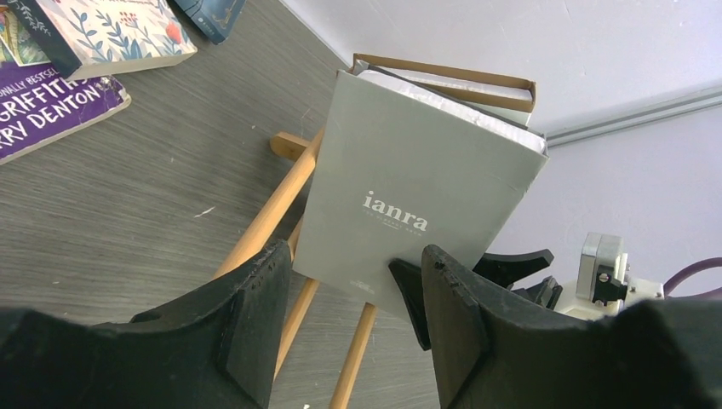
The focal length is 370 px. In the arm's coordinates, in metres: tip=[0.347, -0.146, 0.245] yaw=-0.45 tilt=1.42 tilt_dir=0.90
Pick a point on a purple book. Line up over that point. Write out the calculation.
Purple book: pixel (51, 106)
Where the gripper would land: (103, 306)
Error right in the picture ≈ -0.077 m
Error up in the picture ≈ 0.117 m
Picture right, in the arm's axes = (cos(yaw), sin(yaw)) = (cos(-0.45), sin(-0.45)) = (0.900, -0.435)
Picture up, in the arm's axes = (-sin(yaw), cos(yaw)) = (0.435, 0.900)
Move = error right × picture right + error up × picture up = -0.077 × (0.900, -0.435) + 0.117 × (0.435, 0.900) = (-0.018, 0.139) m
New position = tip + move = (0.347, -0.146) + (-0.018, 0.139) = (0.329, -0.007) m
Distance to move = √((-0.018)² + 0.139²) = 0.140 m
Lined up already (within 0.02 m)? 0.140 ≥ 0.02, so no
